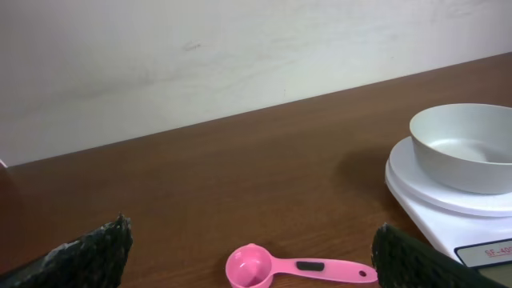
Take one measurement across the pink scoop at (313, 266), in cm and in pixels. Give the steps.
True size ≈ 13.5 cm
Edge pixels: (226, 266), (367, 266)
Apparent size = 367 - 226 = 141 px
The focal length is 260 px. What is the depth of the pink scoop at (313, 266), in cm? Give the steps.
Depth = focal length · true size / apparent size = 260 · 13.5 / 141 = 24.9 cm
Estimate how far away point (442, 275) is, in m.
0.065
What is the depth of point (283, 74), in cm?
59.8
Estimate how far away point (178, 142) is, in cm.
55.6
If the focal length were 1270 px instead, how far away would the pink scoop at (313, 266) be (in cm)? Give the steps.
Depth = focal length · true size / apparent size = 1270 · 13.5 / 141 = 121.6 cm
